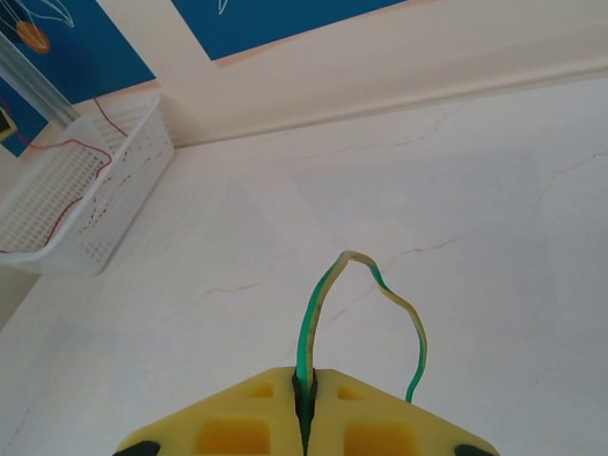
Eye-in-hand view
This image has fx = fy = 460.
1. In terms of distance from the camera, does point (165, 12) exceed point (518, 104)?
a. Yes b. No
a
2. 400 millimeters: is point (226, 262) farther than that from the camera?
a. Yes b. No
a
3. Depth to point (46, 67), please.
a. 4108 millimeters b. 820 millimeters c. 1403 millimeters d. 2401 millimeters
b
